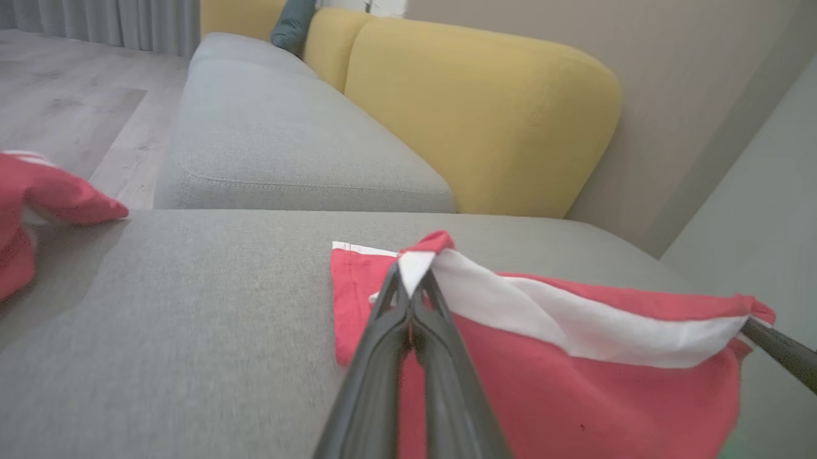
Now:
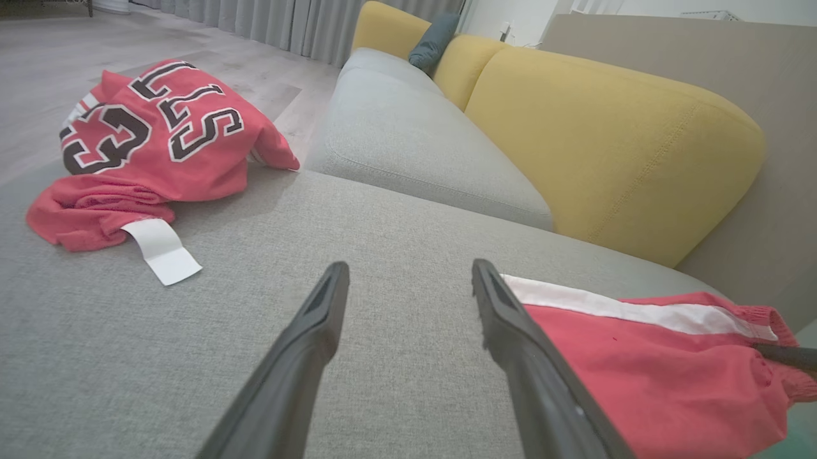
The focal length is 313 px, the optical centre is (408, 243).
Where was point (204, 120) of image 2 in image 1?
out of view
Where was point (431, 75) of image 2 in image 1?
[301, 56]
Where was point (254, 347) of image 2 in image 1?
out of view
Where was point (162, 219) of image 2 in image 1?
out of view
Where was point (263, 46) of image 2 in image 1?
[87, 44]
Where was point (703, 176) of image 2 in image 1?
[576, 130]
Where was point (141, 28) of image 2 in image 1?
out of view
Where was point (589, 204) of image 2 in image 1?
[484, 174]
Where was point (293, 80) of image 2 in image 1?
[134, 81]
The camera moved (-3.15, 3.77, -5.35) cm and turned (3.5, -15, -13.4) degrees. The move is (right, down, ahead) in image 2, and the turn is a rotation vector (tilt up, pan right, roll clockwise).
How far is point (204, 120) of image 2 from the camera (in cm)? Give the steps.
Same point in image 1: out of view, so can't triangulate
Depth ~ 24.3 cm
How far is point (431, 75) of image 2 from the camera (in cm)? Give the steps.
Same point in image 1: (301, 56)
Lens distortion: small
With the camera's turn undone = (301, 56) rotated by (-3.5, 15, 13.4) degrees = (428, 78)
Parallax in x = 428 - 431 = -3 px, too small to triangulate
Depth ~ 226.4 cm
